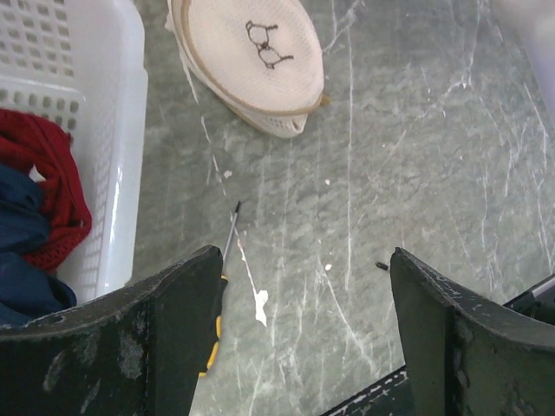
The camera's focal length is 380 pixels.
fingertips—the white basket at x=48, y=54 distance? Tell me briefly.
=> Distance from the claw tips to the white basket at x=48, y=54 is estimated at 28 cm.
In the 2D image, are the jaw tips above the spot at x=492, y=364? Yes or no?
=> Yes.
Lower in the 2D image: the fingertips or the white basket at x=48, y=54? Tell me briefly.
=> The fingertips are lower in the 2D image.
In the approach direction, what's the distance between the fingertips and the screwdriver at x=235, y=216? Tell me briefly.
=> The approach-axis offset between the TCP and the screwdriver at x=235, y=216 is 14 cm.
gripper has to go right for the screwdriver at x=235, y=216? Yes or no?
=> No.
